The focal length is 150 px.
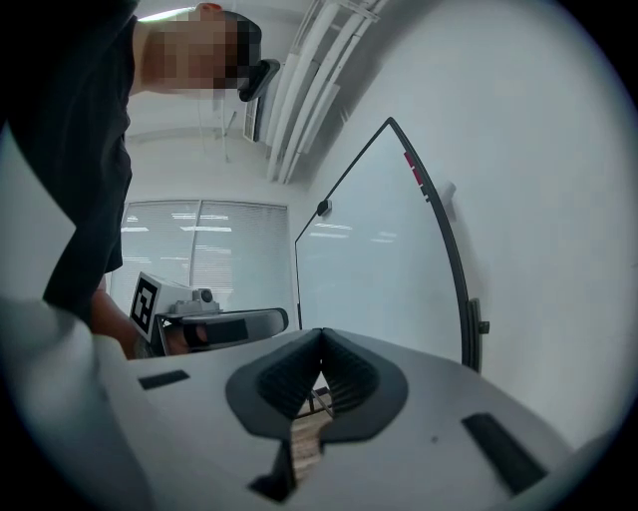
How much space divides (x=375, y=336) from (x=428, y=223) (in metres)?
0.398

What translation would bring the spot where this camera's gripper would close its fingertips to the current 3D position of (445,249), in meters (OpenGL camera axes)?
(0.286, 0.066, -0.172)

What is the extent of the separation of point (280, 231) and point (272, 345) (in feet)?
6.237

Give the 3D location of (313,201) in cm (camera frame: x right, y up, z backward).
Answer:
(-7.9, 70.9, -192.2)

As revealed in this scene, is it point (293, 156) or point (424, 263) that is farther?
point (293, 156)

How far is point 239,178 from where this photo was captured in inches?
72.84

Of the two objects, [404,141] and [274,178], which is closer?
[404,141]

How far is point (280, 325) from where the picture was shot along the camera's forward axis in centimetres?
13.7

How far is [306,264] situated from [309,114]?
4.768 ft

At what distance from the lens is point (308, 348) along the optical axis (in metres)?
0.088

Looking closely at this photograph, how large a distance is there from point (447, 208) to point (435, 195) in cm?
5.2

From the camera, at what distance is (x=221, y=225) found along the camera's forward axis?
1.639 metres

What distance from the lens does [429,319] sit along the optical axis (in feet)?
0.996

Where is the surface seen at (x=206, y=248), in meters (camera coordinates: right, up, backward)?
(-1.313, 0.080, -1.522)

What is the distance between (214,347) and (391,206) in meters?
0.505

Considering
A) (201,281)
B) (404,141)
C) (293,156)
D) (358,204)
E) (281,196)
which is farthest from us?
(281,196)

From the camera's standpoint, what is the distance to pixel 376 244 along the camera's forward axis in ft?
1.607

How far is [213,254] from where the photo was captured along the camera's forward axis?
1536mm

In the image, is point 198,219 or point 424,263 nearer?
point 424,263

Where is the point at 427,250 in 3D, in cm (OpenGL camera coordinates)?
(26.1, 1.2, -32.1)

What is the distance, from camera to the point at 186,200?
152.9cm

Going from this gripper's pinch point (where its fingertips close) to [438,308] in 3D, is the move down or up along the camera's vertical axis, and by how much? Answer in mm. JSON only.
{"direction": "down", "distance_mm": 72}

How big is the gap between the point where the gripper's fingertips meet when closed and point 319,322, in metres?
0.894

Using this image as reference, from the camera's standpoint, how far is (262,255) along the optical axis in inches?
68.11

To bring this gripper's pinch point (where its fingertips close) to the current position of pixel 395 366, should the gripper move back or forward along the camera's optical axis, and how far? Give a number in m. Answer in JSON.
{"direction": "back", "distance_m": 0.056}

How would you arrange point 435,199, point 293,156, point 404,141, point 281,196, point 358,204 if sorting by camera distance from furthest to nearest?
point 281,196, point 293,156, point 358,204, point 404,141, point 435,199

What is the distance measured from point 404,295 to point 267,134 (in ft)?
6.516
